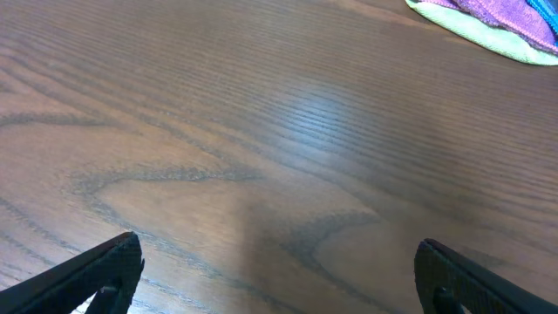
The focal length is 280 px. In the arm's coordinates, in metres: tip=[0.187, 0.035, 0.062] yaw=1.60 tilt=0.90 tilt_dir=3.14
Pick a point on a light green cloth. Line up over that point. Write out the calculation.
Light green cloth: at (497, 39)
Going straight down, the gripper lands at: (272, 275)
Offset right in the image ≈ 0.188 m
Offset up in the image ≈ 0.184 m
Image right, in the arm's axes = (cos(yaw), sin(yaw)) = (cos(1.60), sin(1.60)) = (-0.029, 1.000)
Image up, in the arm's axes = (-sin(yaw), cos(yaw)) = (-1.000, -0.029)
Move = offset right × image right + offset up × image up = 0.188 × (-0.029, 1.000) + 0.184 × (-1.000, -0.029) = (-0.189, 0.183) m
Goal = tip + move = (0.187, 0.035) + (-0.189, 0.183) = (-0.002, 0.218) m
Distance to move = √((-0.189)² + 0.183²) = 0.263 m
Lined up already (within 0.02 m)? 0.263 ≥ 0.02, so no
